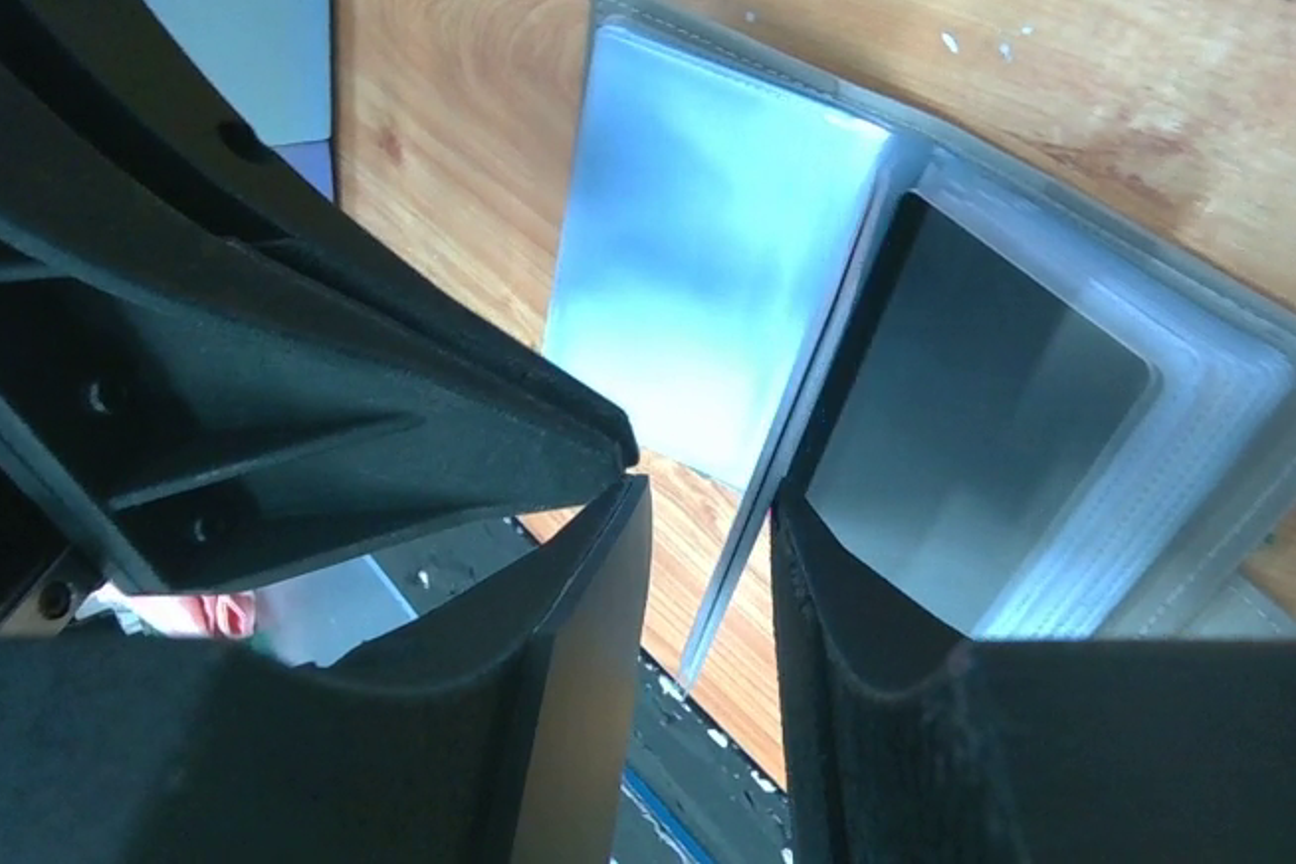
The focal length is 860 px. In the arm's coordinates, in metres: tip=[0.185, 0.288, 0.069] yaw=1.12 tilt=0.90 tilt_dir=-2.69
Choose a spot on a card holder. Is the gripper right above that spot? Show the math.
Card holder: pixel (1104, 502)
Going straight down, the gripper lands at: (845, 431)
Error right in the image: about 0.053 m
Error up in the image: about 0.005 m (measured in the arm's xy plane; from this camera angle, the point appears below the landing spot)
Image right, in the arm's axes = (cos(yaw), sin(yaw)) = (cos(1.12), sin(1.12)) = (0.436, 0.900)
Image up, in the arm's axes = (-sin(yaw), cos(yaw)) = (-0.900, 0.436)
Move = error right * image right + error up * image up = 0.053 * (0.436, 0.900) + 0.005 * (-0.900, 0.436) = (0.019, 0.050) m
Goal = tip + move = (0.185, 0.288) + (0.019, 0.050) = (0.204, 0.338) m
Distance to move = sqrt(0.019^2 + 0.050^2) = 0.053 m
Lined up (within 0.02 m)? 0.053 >= 0.02, so no
